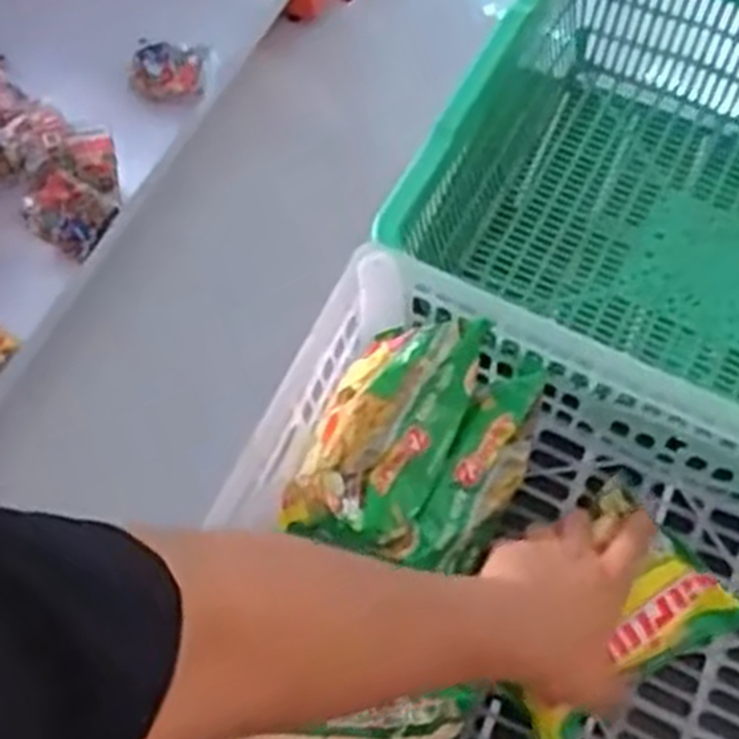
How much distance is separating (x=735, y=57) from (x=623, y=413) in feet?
1.114

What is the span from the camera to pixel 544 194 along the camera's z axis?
0.814m

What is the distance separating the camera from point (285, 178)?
2136 millimetres

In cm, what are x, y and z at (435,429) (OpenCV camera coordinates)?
(3.9, 3.6, 61.8)

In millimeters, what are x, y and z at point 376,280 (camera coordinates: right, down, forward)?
(4, -54, 636)

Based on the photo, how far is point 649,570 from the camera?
0.616 meters

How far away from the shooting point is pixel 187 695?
377 mm

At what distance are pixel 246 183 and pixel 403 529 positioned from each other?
1615 millimetres

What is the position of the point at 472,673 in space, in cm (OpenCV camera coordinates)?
(4.9, 14.5, 49.6)

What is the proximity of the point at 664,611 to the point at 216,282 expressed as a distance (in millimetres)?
1707

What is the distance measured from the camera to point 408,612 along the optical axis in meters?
0.463

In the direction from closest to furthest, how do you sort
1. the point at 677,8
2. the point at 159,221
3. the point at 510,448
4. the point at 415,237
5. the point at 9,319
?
1. the point at 510,448
2. the point at 415,237
3. the point at 677,8
4. the point at 9,319
5. the point at 159,221

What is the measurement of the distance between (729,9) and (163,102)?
2.184 ft

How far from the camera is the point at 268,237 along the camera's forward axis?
2.193m

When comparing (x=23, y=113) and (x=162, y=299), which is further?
(x=162, y=299)

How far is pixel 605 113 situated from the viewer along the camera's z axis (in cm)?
84.2

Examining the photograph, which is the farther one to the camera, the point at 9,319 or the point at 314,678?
the point at 9,319

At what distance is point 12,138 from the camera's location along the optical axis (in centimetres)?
113.5

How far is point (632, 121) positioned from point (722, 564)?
36.4 cm

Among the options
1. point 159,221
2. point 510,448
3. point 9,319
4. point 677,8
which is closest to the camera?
point 510,448

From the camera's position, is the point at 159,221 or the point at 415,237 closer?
the point at 415,237

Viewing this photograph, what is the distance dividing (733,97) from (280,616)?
0.613 meters

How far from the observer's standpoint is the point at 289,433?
61.4cm
